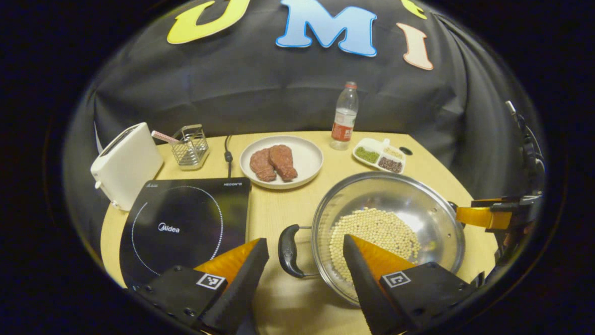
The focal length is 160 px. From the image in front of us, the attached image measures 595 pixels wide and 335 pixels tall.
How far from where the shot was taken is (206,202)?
235 millimetres

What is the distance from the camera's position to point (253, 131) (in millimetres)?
554

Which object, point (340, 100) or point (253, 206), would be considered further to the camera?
point (340, 100)

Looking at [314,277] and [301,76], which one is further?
[301,76]

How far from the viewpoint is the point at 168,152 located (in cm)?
45.4

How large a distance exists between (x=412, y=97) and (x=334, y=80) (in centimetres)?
35.9

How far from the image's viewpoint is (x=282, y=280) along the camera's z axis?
180 mm

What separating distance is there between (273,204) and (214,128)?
0.411 meters

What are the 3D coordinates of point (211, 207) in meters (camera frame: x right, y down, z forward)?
(-0.140, 0.074, 0.228)

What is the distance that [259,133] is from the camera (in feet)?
1.825

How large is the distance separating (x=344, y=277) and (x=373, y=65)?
634 millimetres

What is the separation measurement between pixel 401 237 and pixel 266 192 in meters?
0.288

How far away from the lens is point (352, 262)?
0.334ft

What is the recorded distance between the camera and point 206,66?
13.33 inches

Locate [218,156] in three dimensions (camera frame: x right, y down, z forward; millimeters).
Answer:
(-236, -37, 438)

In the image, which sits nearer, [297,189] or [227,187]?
[227,187]

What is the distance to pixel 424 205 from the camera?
0.232 meters
